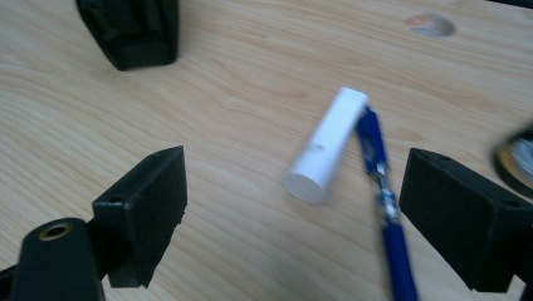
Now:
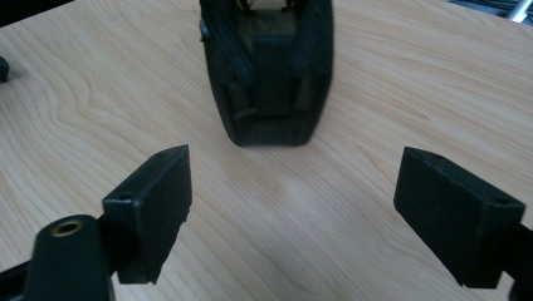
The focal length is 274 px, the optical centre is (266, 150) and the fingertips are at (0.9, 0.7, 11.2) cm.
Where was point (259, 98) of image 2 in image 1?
[117, 18]
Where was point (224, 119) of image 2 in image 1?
[100, 45]
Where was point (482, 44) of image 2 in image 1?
out of view
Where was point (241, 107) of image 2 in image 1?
[106, 28]
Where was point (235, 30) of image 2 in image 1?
out of view
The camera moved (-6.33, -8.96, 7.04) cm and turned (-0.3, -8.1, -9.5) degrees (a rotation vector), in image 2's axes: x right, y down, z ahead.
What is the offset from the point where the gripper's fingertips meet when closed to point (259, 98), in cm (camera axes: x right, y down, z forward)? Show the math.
Same point in image 1: (117, 18)
Lens distortion: small
With the camera's turn undone = (117, 18) rotated by (0.3, 8.1, 9.5) degrees = (185, 5)
Shift in y = 5 - 98 = -93 px
Pixels from centre = 5 - 150 = -145 px
Depth = (focal length * move down - pixels from centre * move ahead) / shift = (274 * (-8.96) - (-145) * 7.04) / (-93) = (-2455.04 - (-1020.8)) / (-93) = -1434.24 / (-93) = 15.4 cm
Right of the camera = (x - centre x) * depth / focal length = (259 - 266) * 15.4 / 274 = -0.4 cm
Down from the camera = (y - centre y) * depth / focal length = (98 - 150) * 15.4 / 274 = -2.9 cm
From the fingertips = (right, down, depth) - fingertips = (-0.4, -2.9, 15.4) - (0.9, 0.7, 11.2) = (-1.3, -3.6, 4.2) cm
Would closing now pinch that exact spot? no
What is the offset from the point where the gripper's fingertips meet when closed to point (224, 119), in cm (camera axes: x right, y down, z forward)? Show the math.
Same point in image 1: (100, 45)
Lens distortion: small
With the camera's turn undone = (100, 45) rotated by (0.3, 8.1, 9.5) degrees = (167, 29)
Shift in y = 29 - 119 = -90 px
Pixels from centre = 29 - 150 = -121 px
Depth = (focal length * move down - pixels from centre * move ahead) / shift = (274 * (-8.96) - (-121) * 7.04) / (-90) = (-2455.04 - (-851.84)) / (-90) = -1603.2 / (-90) = 17.8 cm
Right of the camera = (x - centre x) * depth / focal length = (224 - 266) * 17.8 / 274 = -2.7 cm
Down from the camera = (y - centre y) * depth / focal length = (119 - 150) * 17.8 / 274 = -2.0 cm
From the fingertips = (right, down, depth) - fingertips = (-2.7, -2.0, 17.8) - (0.9, 0.7, 11.2) = (-3.6, -2.7, 6.6) cm
Would closing now pinch that exact spot? no
